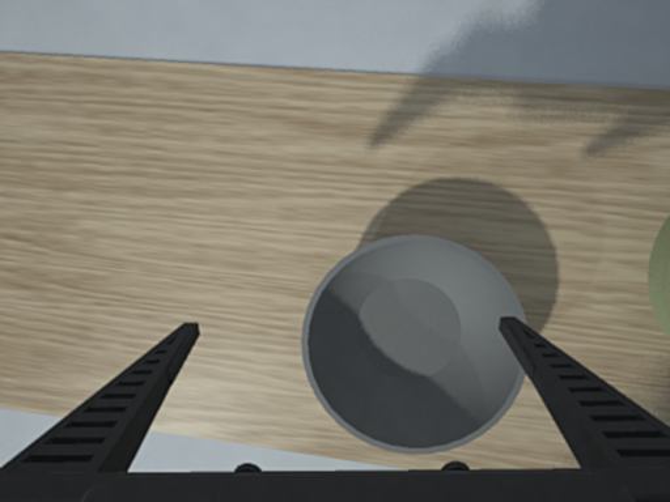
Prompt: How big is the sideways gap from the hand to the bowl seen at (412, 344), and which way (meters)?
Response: right: 0.03m

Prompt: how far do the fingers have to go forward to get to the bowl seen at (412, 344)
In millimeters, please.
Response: around 65mm

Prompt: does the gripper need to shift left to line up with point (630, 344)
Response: no

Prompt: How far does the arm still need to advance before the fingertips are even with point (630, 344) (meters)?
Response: around 0.06m

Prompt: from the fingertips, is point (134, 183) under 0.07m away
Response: no

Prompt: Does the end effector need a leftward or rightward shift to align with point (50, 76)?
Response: left

